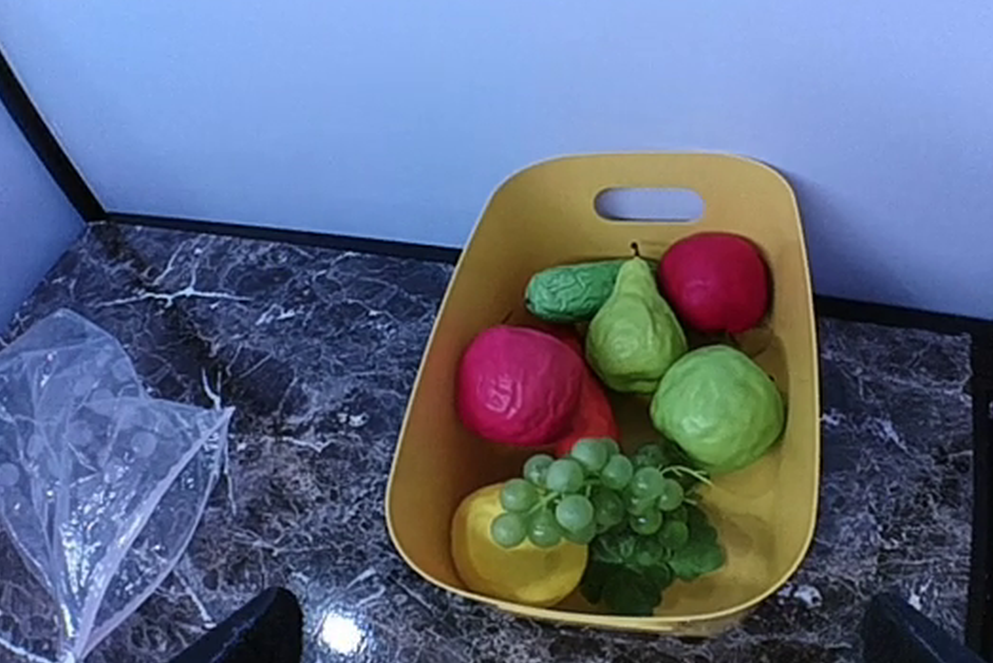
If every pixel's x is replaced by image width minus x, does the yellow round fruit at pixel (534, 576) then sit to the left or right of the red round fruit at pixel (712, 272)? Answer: right
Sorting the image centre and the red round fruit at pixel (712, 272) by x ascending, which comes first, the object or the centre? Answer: the centre
